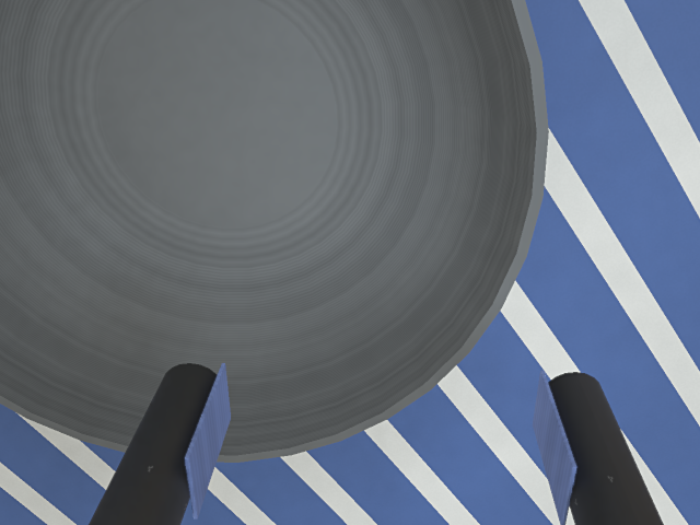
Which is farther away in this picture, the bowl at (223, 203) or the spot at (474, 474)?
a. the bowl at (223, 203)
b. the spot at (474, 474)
b. the spot at (474, 474)

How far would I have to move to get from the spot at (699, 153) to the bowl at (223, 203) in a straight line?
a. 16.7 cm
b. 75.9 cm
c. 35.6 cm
a. 16.7 cm

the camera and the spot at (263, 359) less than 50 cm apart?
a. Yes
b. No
a. Yes

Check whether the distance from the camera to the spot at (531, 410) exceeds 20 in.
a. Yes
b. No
b. No

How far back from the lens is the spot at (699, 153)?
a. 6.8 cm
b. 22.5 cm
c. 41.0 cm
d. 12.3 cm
b. 22.5 cm

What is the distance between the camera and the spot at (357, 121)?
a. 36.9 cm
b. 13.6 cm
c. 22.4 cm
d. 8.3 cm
c. 22.4 cm

